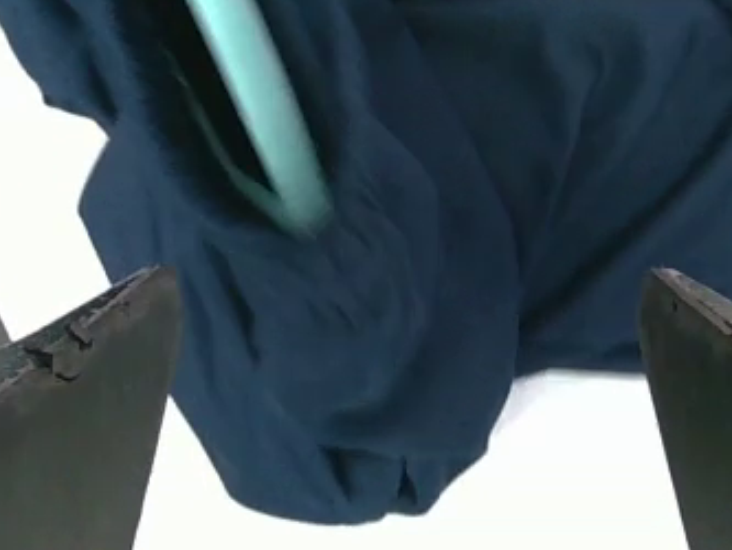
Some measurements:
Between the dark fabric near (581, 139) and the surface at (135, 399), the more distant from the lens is the dark fabric near (581, 139).
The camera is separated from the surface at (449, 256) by 11.1 inches.
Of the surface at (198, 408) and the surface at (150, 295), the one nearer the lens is the surface at (150, 295).
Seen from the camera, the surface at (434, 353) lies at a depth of 11.1 inches.
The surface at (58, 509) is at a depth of 4.2 inches.
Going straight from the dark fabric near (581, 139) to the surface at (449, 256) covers 3.1 inches.
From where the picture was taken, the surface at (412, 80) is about 11.4 inches away.
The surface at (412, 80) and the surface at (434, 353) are 3.6 inches apart.
